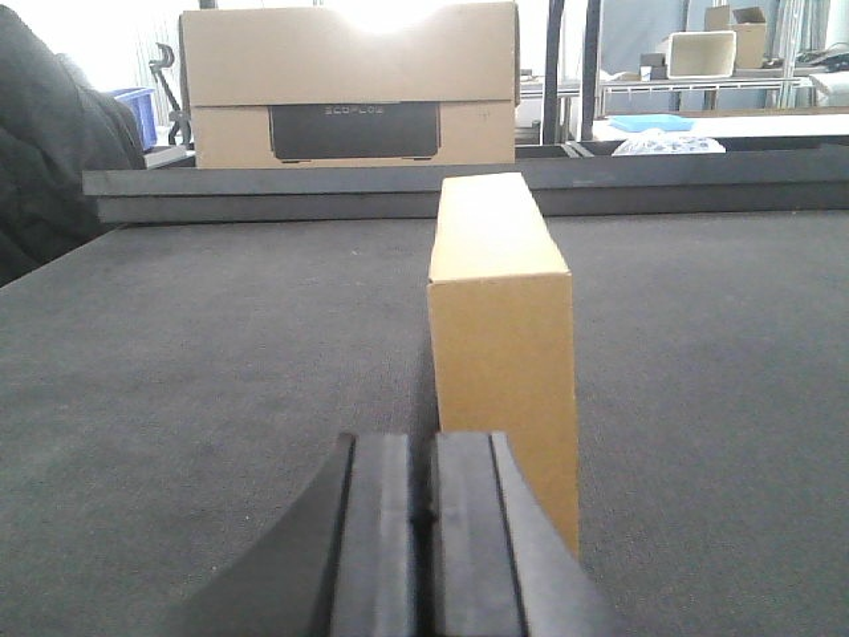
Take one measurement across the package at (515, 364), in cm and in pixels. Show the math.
Physical size ≈ 5.1 cm
Endpoints: (435, 367), (572, 362)
Size in the image = √((572 - 435)² + (367 - 362)²) = 137 px
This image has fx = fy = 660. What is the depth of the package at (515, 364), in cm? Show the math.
Distance = focal length · physical size / size in the image = 660 · 5.1 / 137 = 24.6 cm
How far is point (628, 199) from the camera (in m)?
0.922
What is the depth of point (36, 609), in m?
0.297
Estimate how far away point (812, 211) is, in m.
0.906
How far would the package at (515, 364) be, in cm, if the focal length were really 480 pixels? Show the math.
Distance = focal length · physical size / size in the image = 480 · 5.1 / 137 = 17.9 cm
